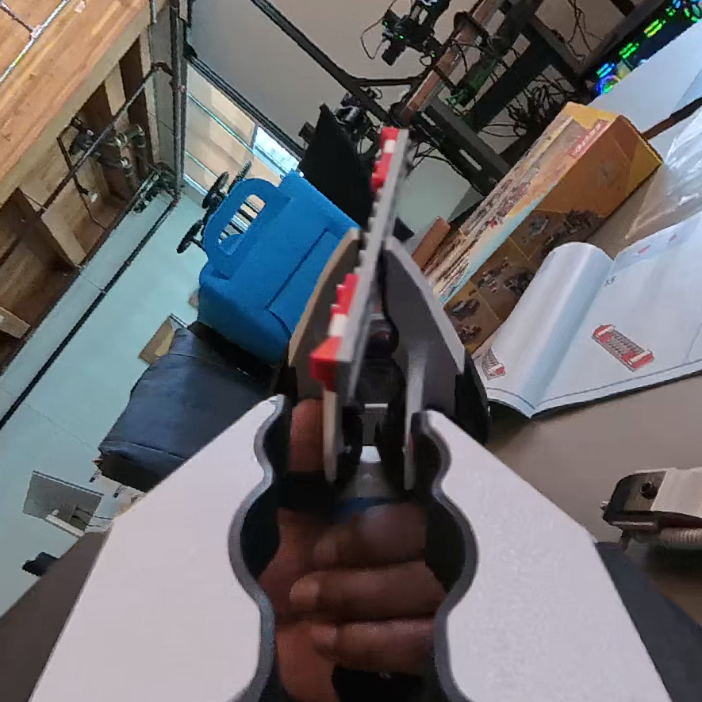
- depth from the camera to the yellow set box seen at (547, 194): 48.8cm.
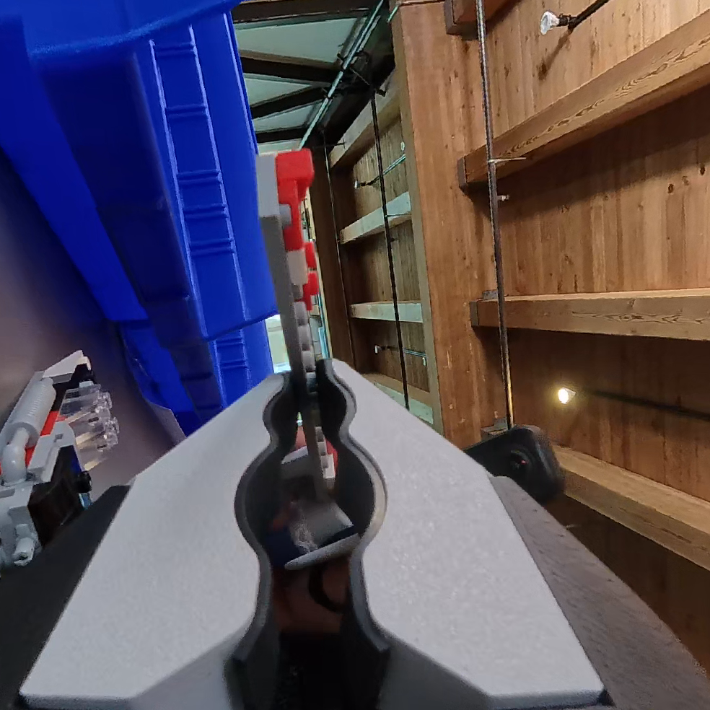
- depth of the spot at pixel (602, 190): 412.9cm.
